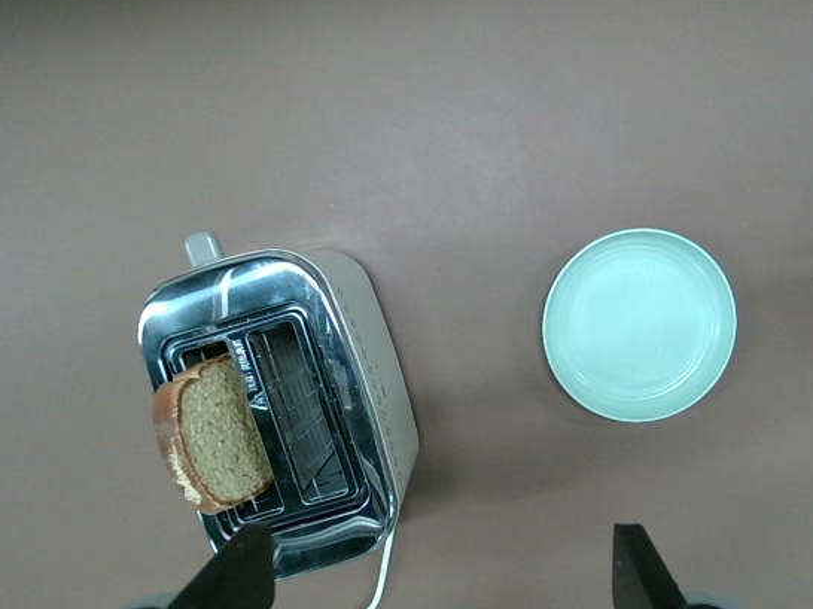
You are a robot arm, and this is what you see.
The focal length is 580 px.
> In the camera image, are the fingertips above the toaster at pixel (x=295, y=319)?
no
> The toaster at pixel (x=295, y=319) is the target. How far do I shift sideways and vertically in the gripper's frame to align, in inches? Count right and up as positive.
(-5.0, 1.5)
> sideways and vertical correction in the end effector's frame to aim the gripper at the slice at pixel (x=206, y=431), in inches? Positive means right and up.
(-7.2, -1.5)
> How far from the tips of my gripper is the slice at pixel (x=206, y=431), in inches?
11.9
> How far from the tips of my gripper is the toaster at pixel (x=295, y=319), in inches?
11.6
